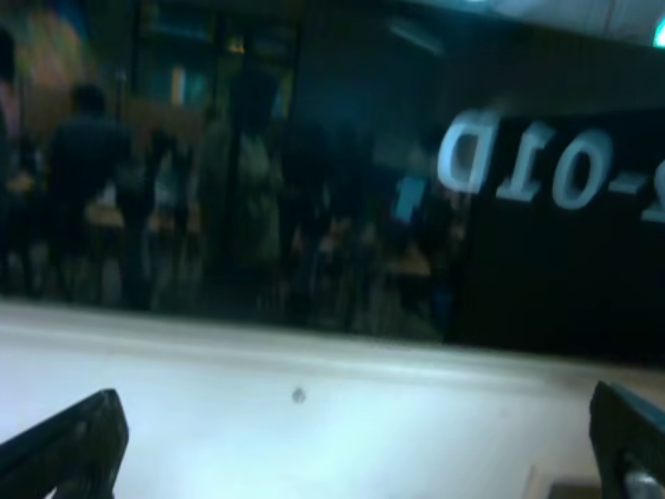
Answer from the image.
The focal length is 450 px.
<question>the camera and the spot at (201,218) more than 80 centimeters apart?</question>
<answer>No</answer>
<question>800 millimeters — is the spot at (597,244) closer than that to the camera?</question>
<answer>Yes</answer>
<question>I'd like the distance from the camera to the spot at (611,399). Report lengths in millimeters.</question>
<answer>Approximately 85 millimeters</answer>
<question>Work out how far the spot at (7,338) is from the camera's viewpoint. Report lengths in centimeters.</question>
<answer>Approximately 54.8 centimeters</answer>
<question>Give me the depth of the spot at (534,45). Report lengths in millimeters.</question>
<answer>Approximately 531 millimeters</answer>
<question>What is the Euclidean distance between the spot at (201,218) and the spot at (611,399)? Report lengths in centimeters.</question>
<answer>Approximately 53.2 centimeters</answer>
